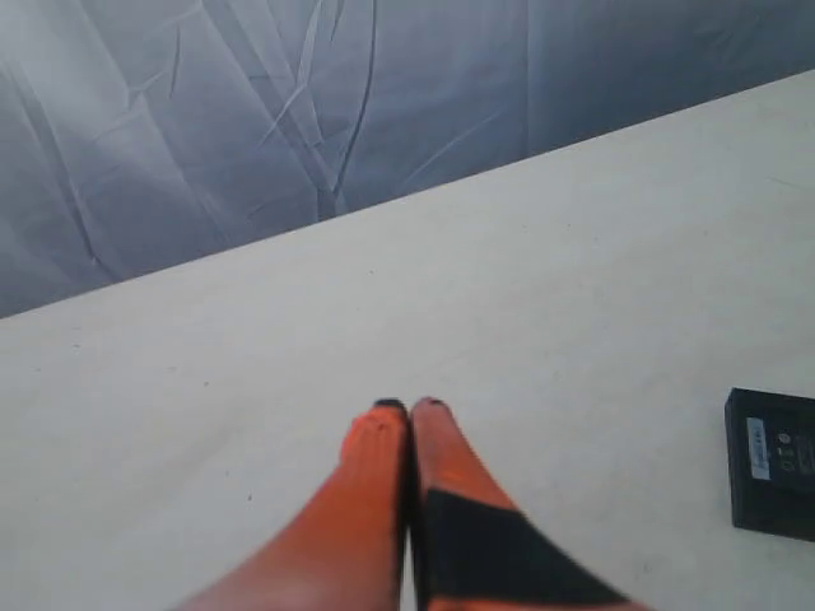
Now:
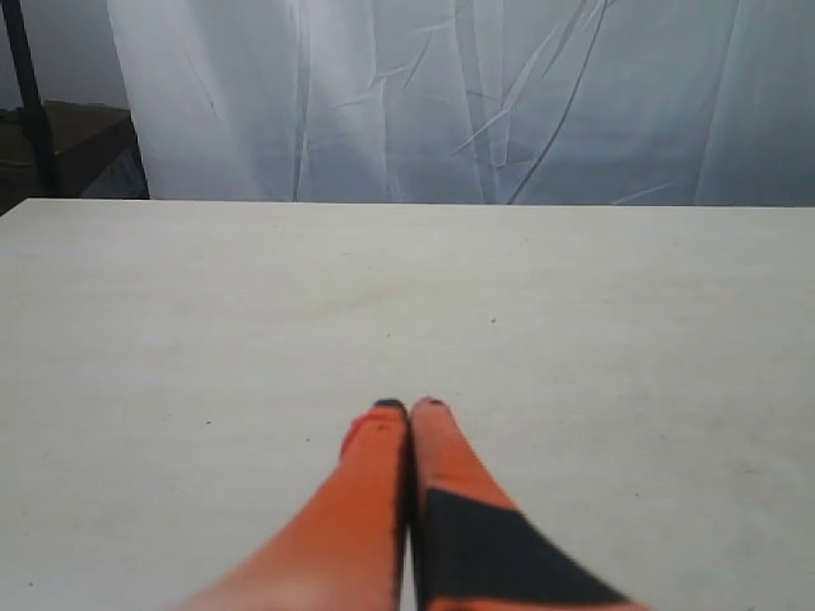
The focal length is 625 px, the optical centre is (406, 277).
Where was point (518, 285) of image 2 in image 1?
[373, 355]
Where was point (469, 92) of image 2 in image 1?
[252, 78]
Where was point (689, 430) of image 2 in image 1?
[580, 532]
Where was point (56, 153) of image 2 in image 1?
out of view
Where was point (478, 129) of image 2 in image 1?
[278, 113]
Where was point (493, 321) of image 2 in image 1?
hidden
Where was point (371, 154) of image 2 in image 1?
[163, 177]
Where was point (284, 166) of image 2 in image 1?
[61, 221]
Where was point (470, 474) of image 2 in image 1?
on the gripper
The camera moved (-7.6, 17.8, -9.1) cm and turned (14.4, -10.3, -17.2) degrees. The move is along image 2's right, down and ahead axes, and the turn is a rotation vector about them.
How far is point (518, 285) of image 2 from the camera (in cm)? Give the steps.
Same point in image 1: (373, 355)
Lens distortion: small
Corrected for the turn = (373, 355) rotated by (-14.4, 10.3, 17.2) degrees = (438, 525)
Disparity in y = 525 - 285 = 240 px
Pixels from centre = 525 - 277 = 248 px
Depth = (focal length * move down - pixels from centre * move ahead) / disparity = (625 * 17.8 - 248 * (-9.1)) / 240 = (11125 - (-2256.8)) / 240 = 13381.8 / 240 = 55.8 cm
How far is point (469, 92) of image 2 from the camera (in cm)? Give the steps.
Same point in image 1: (252, 78)
Lens distortion: small
Corrected for the turn = (252, 78) rotated by (-14.4, 10.3, 17.2) degrees = (409, 224)
Disparity in y = 224 - 92 = 132 px
Pixels from centre = 224 - 277 = -53 px
Depth = (focal length * move down - pixels from centre * move ahead) / disparity = (625 * 17.8 - (-53) * (-9.1)) / 132 = (11125 - 482.3) / 132 = 10642.7 / 132 = 80.6 cm
